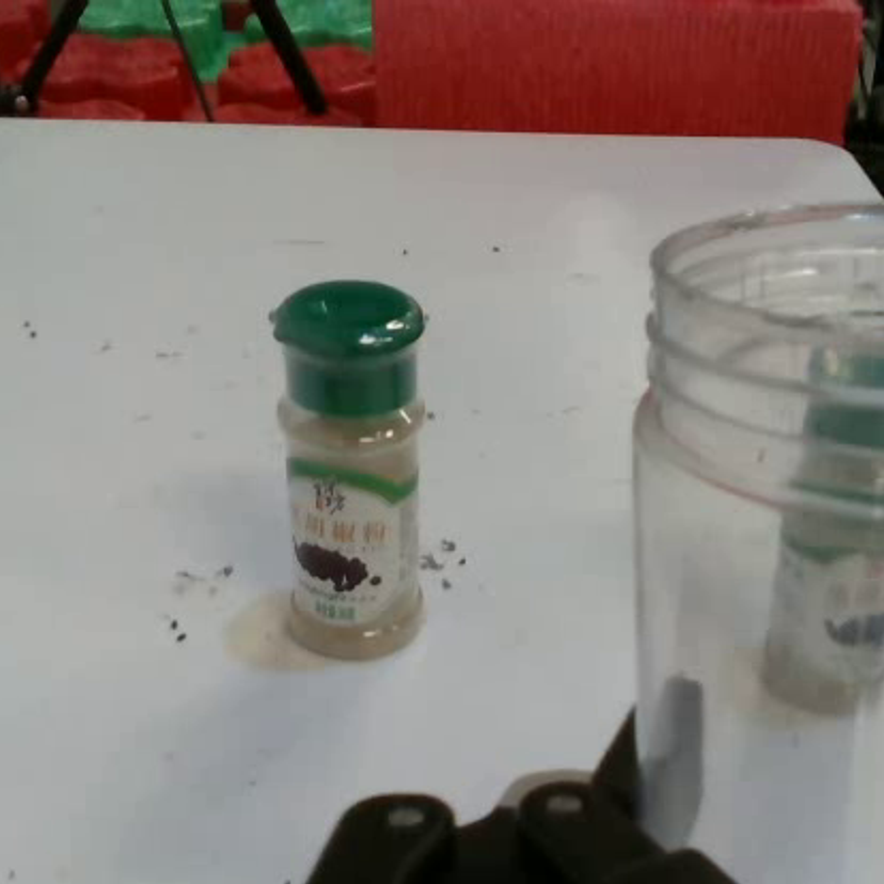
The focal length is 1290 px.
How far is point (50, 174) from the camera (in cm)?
66.2
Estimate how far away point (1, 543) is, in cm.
40.6
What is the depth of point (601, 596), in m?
0.399
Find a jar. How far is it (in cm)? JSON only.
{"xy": [349, 336], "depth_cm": 31.5}
